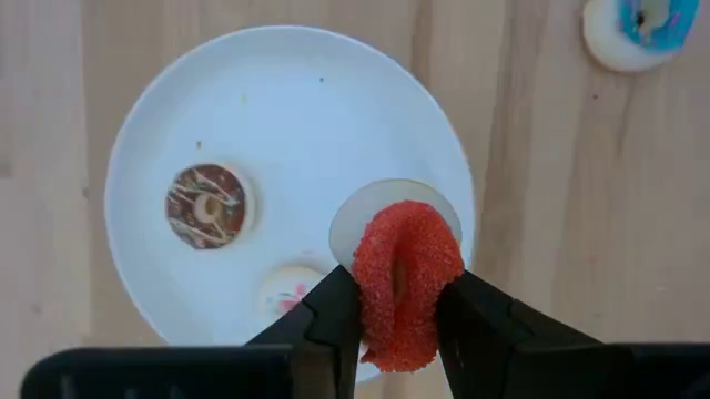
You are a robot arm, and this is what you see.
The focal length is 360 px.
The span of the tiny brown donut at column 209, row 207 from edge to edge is 4.3 centimetres.
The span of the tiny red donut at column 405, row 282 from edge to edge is 2.3 centimetres.
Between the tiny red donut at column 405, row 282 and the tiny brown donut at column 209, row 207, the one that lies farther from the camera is the tiny brown donut.
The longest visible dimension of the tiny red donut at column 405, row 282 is 4.6 centimetres.
